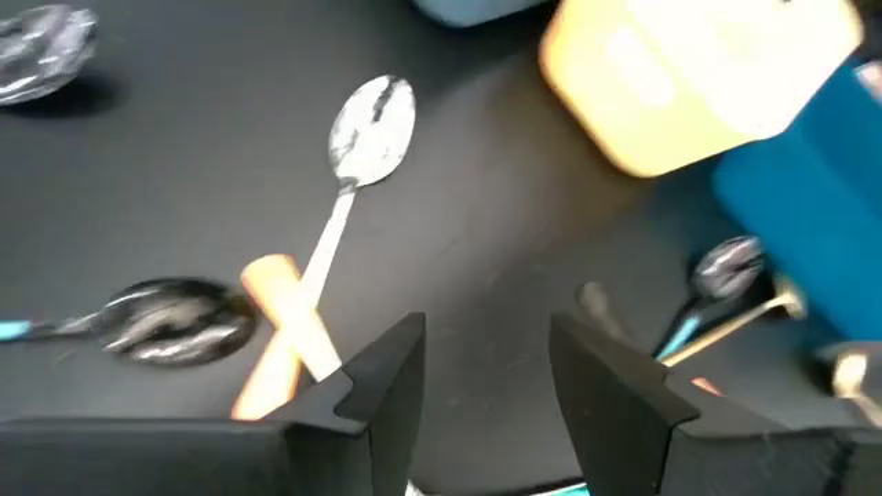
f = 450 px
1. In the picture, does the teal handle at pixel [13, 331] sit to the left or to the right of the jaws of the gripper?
Left.
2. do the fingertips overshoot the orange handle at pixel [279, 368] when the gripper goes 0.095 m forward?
Yes.
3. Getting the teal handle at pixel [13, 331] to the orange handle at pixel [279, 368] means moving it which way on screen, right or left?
Right.
